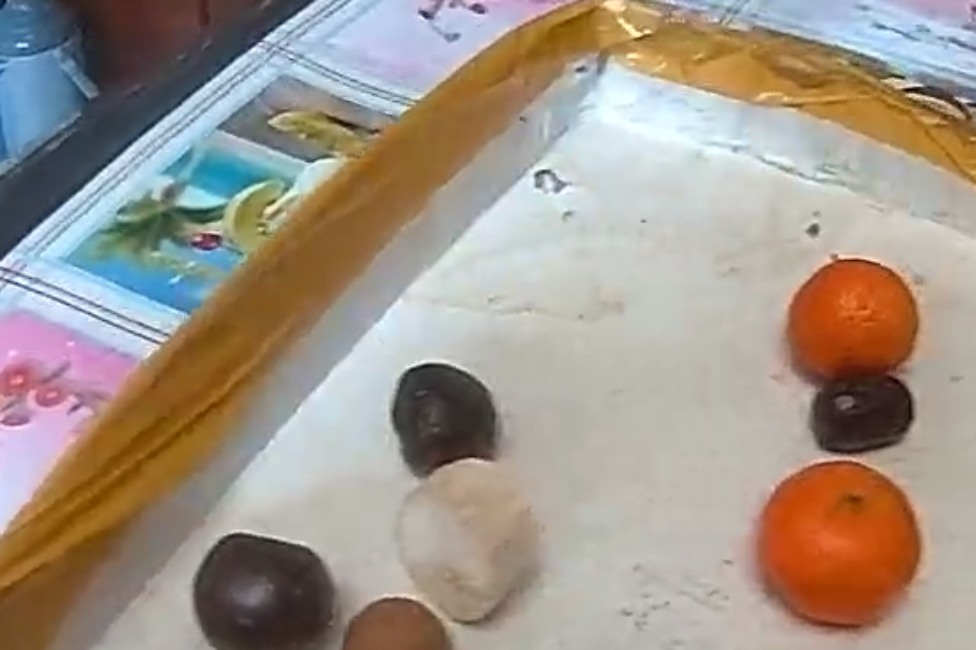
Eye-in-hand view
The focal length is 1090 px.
(1) To correct an aim that landed on the dark round fruit at (267, 599) when the orange at (837, 544) was the target, which way in the image should it move, right or left?
(A) left (B) right
Solution: (B)
(2) If a cover slid in from the right edge of the image, would the dark round fruit at (267, 599) be hidden after or before the dark wrinkled fruit at (856, 415)?
(A) before (B) after
Solution: (B)
